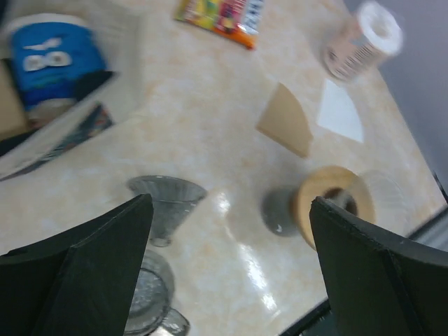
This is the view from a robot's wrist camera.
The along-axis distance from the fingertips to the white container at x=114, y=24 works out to 15 cm.
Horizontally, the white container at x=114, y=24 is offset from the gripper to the left.
